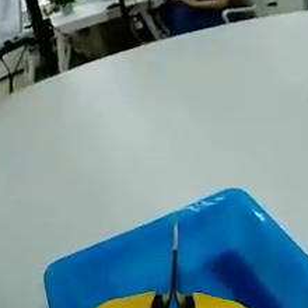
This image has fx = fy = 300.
Prompt: Please compare the spot at (x=60, y=14) and the spot at (x=50, y=102) and say which is nearer to the camera.
Response: the spot at (x=50, y=102)

Prompt: depth from camera for the spot at (x=195, y=83)
Response: 44.7 cm

Prompt: Work out which of the spot at (x=14, y=42) and the spot at (x=135, y=193) is closer to the camera.
Response: the spot at (x=135, y=193)

Prompt: Estimate the camera's range to the spot at (x=80, y=45).
Response: 250.6 cm

Prompt: How far is the spot at (x=60, y=228) from me, looking through this camera?
Response: 24.2 cm

Prompt: How far apart are the spot at (x=195, y=83) and the spot at (x=135, y=193) in real space, point to point?
Response: 24.8 cm

